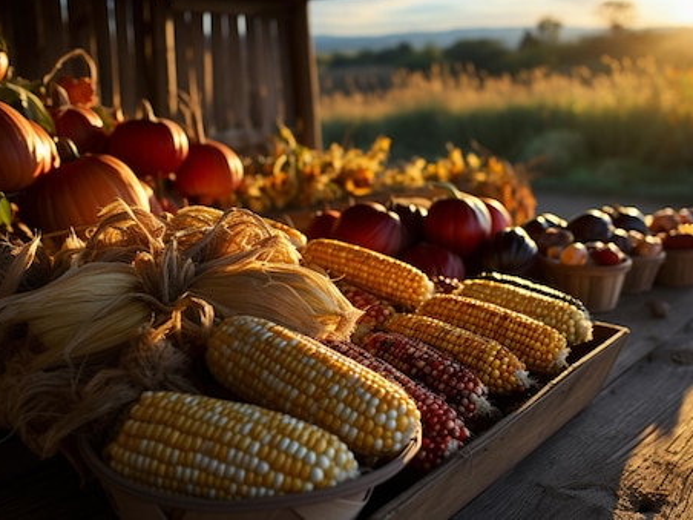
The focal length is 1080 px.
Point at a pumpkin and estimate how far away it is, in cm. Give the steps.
Pixel: (80, 194)
Edges: (20, 210), (137, 177)
Span in pixels = √((137 - 20)² + (210 - 177)²) = 122 px
Actual span ≈ 14.0 cm
Depth = focal length · actual span / span in pixels = 1080 · 14.0 / 122 = 123.9 cm
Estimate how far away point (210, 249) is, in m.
0.999
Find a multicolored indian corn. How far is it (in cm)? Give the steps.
Pixel: (224, 450)
Edges: (117, 437), (356, 462)
Span in pixels = √((356 - 117)² + (462 - 437)²) = 240 px
Actual span ≈ 18.4 cm
Depth = focal length · actual span / span in pixels = 1080 · 18.4 / 240 = 82.8 cm
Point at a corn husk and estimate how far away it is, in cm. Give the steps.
Pixel: (278, 296)
Edges: (195, 278), (361, 315)
Span in pixels = √((361 - 195)² + (315 - 278)²) = 170 px
Actual span ≈ 15.2 cm
Depth = focal length · actual span / span in pixels = 1080 · 15.2 / 170 = 96.6 cm
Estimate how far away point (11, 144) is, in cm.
116.3
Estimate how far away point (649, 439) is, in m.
1.061
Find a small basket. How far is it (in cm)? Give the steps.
Pixel: (587, 283)
Edges: (543, 270), (620, 289)
Span in pixels = √((620 - 543)² + (289 - 270)²) = 79 px
Actual span ≈ 10.3 cm
Depth = focal length · actual span / span in pixels = 1080 · 10.3 / 79 = 140.8 cm
